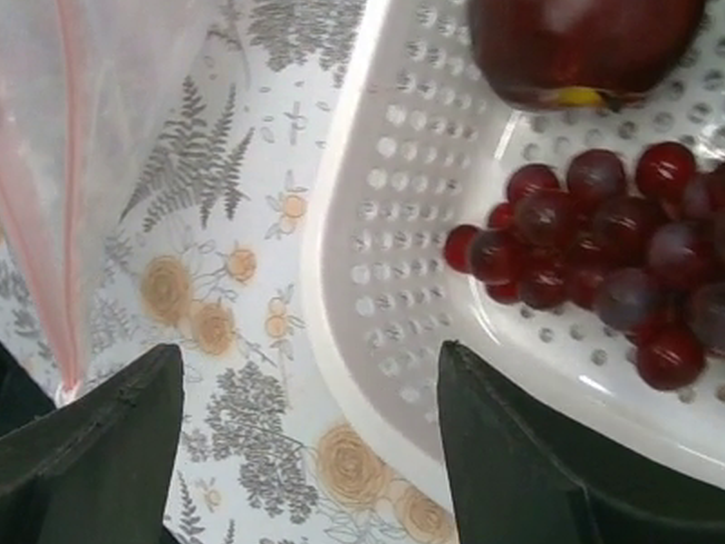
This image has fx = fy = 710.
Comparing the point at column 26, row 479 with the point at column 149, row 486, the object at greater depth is the point at column 149, row 486.
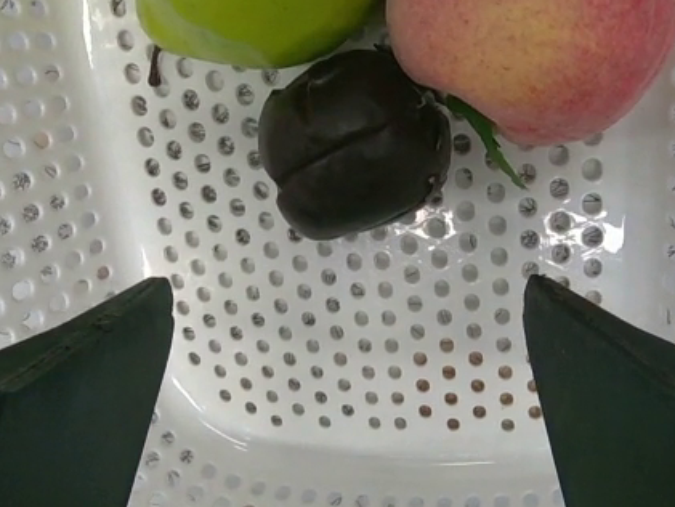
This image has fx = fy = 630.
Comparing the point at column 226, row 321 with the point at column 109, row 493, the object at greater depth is the point at column 226, row 321.
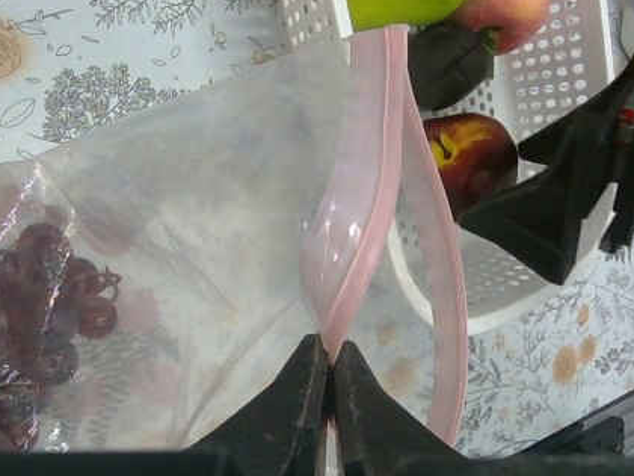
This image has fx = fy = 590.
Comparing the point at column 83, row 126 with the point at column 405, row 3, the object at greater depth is the point at column 405, row 3.
